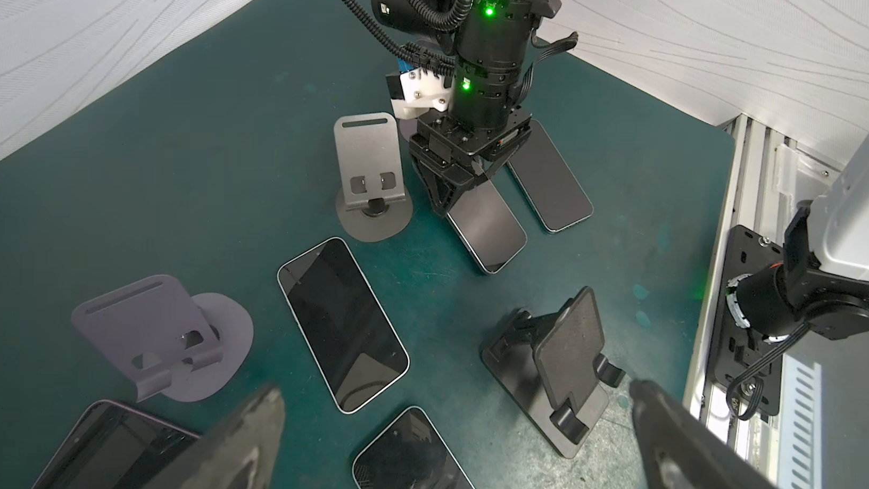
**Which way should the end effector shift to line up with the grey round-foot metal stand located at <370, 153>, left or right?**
Hmm, left.

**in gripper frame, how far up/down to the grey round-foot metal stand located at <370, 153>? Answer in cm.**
Move 2.6 centimeters down.

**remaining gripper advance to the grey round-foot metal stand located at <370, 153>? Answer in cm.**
25.9 centimeters along the approach axis.

